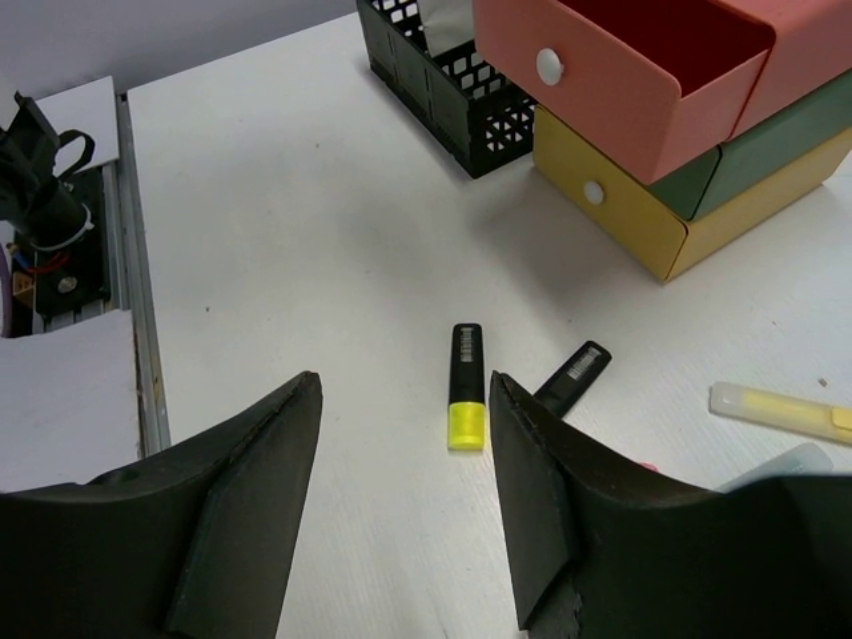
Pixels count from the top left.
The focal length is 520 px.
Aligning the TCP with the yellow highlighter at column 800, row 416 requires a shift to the right.
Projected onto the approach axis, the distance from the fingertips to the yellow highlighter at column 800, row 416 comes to 10 centimeters.
